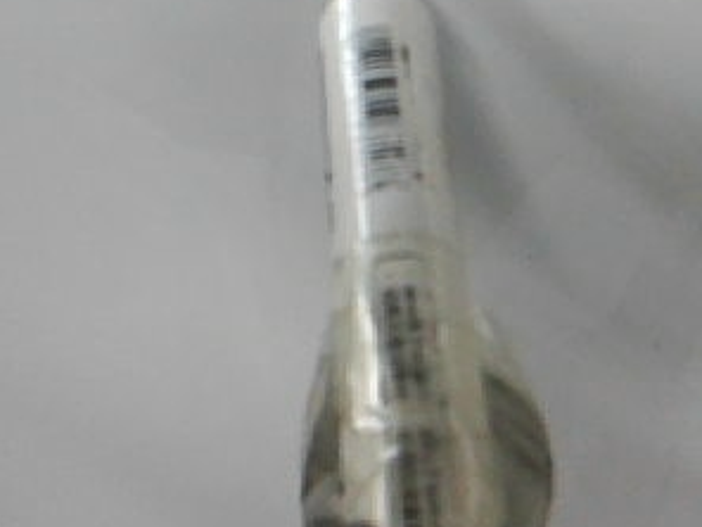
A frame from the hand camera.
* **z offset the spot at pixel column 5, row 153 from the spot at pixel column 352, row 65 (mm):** 124
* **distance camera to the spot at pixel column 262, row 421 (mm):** 261
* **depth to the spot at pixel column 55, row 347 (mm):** 297
